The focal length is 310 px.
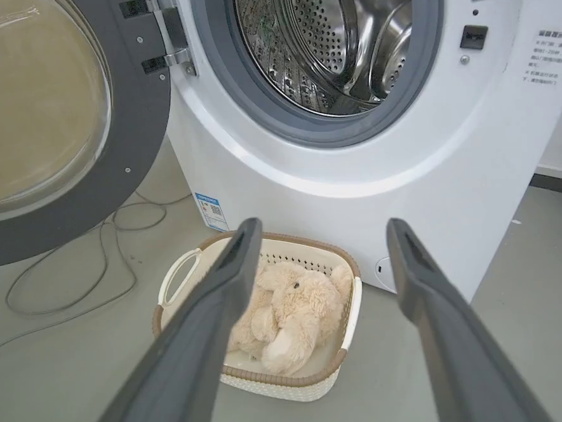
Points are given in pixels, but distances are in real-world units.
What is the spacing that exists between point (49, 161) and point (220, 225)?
0.391 m

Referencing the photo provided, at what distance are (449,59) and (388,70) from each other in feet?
1.414

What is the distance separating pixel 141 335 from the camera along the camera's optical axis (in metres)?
0.656

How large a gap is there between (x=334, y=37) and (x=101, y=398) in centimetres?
87.3

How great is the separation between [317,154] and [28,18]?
38.3 centimetres

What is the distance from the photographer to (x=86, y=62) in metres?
0.410

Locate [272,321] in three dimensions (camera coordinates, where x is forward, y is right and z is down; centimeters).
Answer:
(46.8, -1.3, 16.4)

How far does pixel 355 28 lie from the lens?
2.277 feet

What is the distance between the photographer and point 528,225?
701 millimetres

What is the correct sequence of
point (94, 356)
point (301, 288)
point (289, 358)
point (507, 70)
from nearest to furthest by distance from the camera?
1. point (507, 70)
2. point (289, 358)
3. point (301, 288)
4. point (94, 356)

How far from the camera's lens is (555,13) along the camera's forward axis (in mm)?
231

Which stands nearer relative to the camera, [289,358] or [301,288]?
[289,358]

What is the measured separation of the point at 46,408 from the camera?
0.573 metres

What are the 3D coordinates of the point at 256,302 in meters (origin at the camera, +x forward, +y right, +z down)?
(0.522, -0.039, 0.150)

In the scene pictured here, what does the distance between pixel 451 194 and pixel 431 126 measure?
96 millimetres

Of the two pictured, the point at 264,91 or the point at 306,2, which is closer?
the point at 264,91

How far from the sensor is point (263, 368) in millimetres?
498

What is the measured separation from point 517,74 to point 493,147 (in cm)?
8.2

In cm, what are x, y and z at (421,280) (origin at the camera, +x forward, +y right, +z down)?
(8.1, 3.8, 1.9)

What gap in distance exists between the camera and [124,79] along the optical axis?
0.451 m

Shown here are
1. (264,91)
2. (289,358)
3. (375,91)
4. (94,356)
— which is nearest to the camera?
(289,358)

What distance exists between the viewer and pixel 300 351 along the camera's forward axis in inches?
16.18

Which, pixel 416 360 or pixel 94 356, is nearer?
pixel 416 360
